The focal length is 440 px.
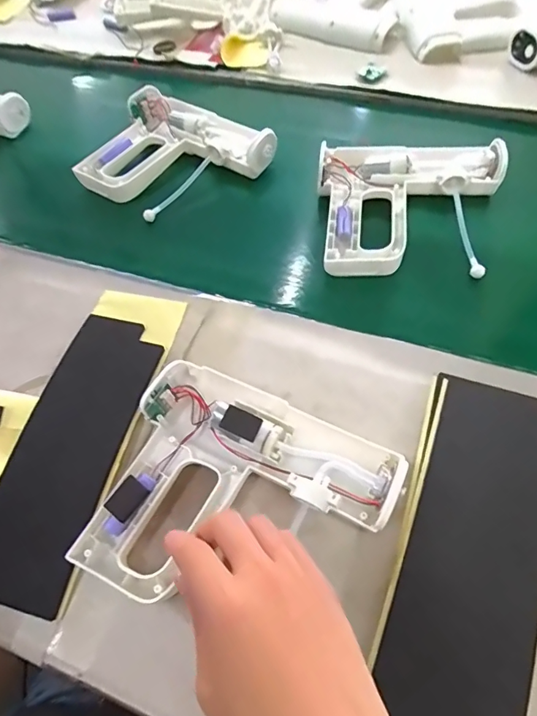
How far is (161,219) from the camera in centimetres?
55.2

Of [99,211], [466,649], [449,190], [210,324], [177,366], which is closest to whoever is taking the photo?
[466,649]

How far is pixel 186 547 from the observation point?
246mm

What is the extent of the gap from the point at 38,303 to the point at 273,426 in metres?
0.29

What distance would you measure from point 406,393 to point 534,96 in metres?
0.50

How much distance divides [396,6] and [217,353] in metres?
0.70

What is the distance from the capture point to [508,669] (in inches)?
11.18

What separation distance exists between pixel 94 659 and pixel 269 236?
447mm

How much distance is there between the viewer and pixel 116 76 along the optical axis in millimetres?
790

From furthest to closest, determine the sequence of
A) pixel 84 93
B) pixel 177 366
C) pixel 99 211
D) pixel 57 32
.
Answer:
pixel 84 93 > pixel 57 32 > pixel 99 211 > pixel 177 366

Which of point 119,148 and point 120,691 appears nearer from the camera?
point 120,691

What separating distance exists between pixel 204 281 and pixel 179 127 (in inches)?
9.51

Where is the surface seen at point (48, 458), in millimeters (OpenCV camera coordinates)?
(-199, 91, 400)

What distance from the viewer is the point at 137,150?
1.951 feet

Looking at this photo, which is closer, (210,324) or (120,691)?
(120,691)

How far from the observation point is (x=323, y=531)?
35.3 cm

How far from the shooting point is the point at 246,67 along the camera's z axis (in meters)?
0.69

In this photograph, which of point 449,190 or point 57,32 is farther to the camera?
point 57,32

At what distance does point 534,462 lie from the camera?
34.5cm

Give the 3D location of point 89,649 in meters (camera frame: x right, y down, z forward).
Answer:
(-0.133, 0.216, 0.327)

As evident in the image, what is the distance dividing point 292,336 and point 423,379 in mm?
129

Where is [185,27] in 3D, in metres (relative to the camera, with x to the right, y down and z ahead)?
(-0.145, -0.578, 0.772)

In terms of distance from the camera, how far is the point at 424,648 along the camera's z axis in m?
0.30
